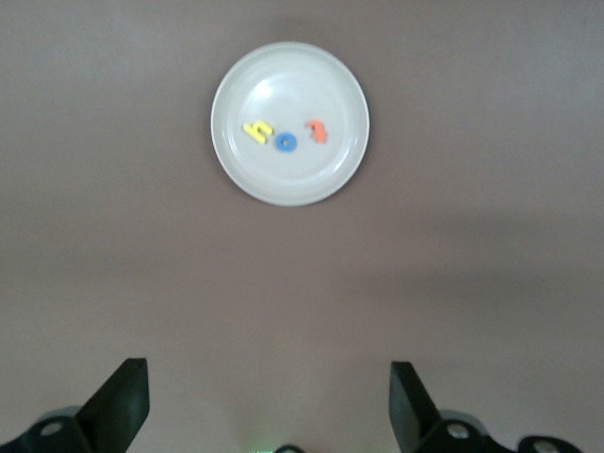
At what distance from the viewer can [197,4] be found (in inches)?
19.81

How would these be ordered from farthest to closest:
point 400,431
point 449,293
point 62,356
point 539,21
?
1. point 62,356
2. point 449,293
3. point 539,21
4. point 400,431

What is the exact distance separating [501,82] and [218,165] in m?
0.380

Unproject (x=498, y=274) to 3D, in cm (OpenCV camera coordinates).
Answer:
(27.7, 6.8, 58.3)

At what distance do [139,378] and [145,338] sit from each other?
53.3cm

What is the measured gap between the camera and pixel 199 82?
528mm

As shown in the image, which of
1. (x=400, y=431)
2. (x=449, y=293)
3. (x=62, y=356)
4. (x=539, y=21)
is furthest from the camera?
(x=62, y=356)

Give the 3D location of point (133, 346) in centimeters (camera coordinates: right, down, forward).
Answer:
(-25.9, 18.6, 63.4)

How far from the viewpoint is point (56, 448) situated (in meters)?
0.099

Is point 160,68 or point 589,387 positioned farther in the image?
point 589,387

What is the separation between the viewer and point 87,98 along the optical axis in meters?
0.538

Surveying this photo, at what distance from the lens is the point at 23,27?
20.34 inches

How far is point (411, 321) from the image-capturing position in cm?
60.6

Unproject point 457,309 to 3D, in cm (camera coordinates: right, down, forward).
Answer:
(22.5, 12.0, 59.9)

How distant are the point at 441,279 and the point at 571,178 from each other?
217 mm

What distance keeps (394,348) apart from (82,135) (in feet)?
1.756

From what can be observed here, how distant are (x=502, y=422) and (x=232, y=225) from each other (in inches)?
20.39

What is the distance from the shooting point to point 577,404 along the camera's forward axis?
632 mm

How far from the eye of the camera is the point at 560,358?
614 millimetres

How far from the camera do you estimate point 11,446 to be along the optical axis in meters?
0.107

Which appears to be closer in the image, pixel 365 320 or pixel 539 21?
pixel 539 21

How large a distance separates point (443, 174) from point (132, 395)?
1.628 feet

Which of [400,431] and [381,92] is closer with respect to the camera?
[400,431]
